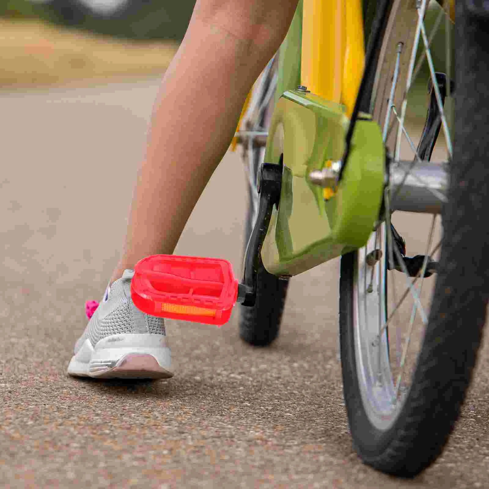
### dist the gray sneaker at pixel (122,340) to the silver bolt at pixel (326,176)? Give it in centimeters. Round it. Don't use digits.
Twenty-seven centimetres

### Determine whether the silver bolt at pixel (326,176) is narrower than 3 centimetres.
Yes

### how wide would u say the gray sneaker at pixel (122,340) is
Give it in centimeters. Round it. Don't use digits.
Eight centimetres

